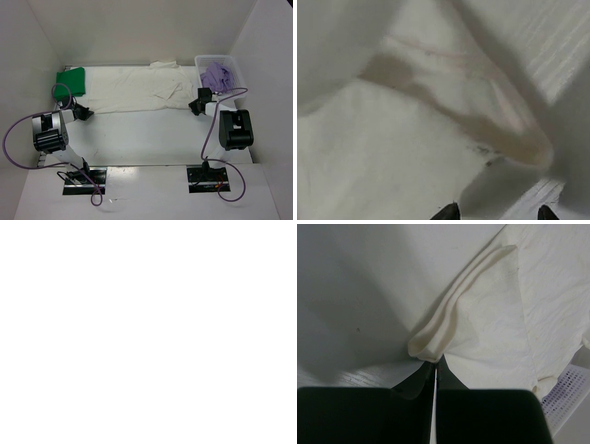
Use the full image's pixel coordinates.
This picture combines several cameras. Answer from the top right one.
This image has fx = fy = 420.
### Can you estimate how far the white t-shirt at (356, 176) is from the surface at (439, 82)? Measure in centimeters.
Around 7 cm, point to point.

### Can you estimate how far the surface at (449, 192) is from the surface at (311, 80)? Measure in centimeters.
Around 8 cm, point to point.

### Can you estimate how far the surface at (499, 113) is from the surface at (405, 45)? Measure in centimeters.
Around 5 cm, point to point.

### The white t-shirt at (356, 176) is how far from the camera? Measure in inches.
8 in or so.

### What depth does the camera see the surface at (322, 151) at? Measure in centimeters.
The surface at (322, 151) sits about 21 cm away.

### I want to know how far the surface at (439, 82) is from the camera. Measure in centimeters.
16 cm or so.

